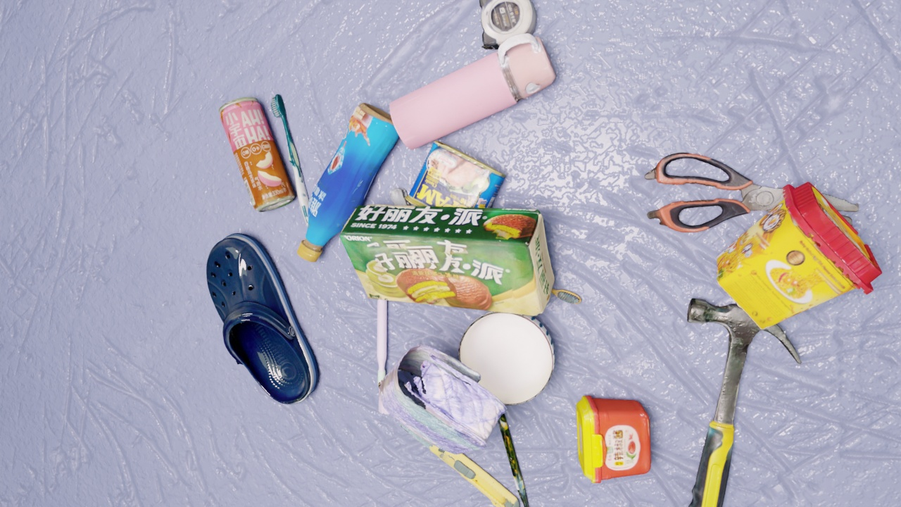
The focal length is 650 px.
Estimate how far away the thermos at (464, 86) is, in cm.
77.2
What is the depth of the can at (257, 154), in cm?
87.6
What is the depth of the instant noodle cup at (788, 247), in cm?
68.1
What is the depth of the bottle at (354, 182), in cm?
84.2
